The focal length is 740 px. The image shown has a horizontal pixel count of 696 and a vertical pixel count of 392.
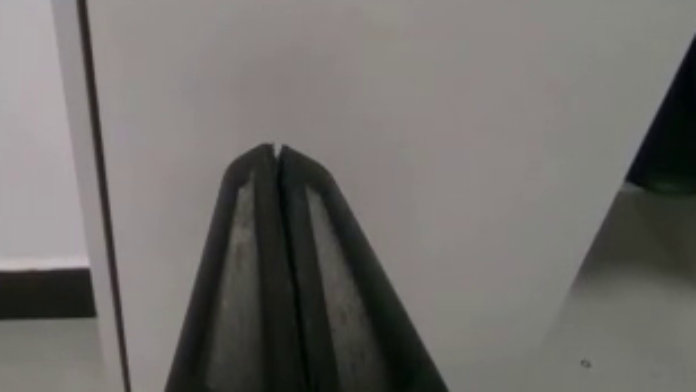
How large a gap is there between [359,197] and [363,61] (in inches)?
2.97

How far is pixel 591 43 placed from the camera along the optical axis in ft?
1.105

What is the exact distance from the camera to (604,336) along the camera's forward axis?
70.6cm

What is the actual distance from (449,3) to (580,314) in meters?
0.480

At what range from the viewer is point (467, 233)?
0.401m

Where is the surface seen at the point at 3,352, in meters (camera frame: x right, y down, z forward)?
(-0.373, 0.171, 0.754)

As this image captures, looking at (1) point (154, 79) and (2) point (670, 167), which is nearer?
(1) point (154, 79)

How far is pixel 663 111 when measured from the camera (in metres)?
0.542

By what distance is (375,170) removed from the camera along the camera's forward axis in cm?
35.7

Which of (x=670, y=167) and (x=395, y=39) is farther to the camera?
(x=670, y=167)

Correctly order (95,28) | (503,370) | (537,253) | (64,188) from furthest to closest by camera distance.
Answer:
(64,188) → (503,370) → (537,253) → (95,28)

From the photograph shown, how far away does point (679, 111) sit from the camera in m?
0.547

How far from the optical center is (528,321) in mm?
462

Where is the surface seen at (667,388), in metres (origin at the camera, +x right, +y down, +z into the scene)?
(0.263, 0.162, 0.676)

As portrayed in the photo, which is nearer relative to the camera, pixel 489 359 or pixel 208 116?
pixel 208 116

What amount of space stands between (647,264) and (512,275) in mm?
401

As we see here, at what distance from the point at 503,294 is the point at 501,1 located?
0.187 m

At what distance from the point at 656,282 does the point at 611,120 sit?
17.46 inches

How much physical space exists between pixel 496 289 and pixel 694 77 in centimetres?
24.8

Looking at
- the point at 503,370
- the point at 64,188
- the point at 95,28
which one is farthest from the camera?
the point at 64,188

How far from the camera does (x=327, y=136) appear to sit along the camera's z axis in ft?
1.108

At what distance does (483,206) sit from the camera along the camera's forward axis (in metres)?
0.389

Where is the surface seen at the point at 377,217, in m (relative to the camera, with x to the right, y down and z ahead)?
(0.013, 0.011, 0.378)
